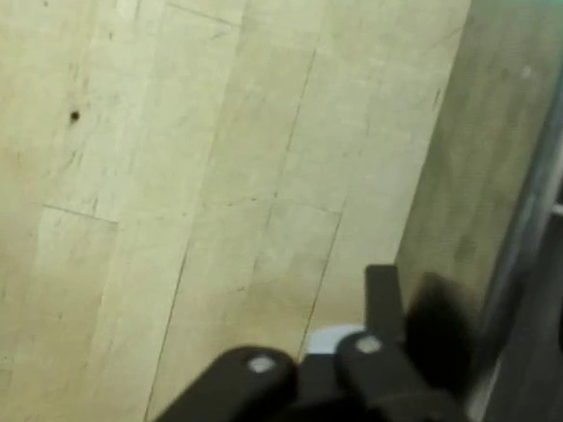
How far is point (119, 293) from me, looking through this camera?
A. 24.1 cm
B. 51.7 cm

A

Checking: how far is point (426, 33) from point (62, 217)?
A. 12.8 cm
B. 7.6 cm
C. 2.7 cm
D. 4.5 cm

A

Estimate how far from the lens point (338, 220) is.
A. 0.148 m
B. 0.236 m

B

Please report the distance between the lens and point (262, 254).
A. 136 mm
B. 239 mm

B

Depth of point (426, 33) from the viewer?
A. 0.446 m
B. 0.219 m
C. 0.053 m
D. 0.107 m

B

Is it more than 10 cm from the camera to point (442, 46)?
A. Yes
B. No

A

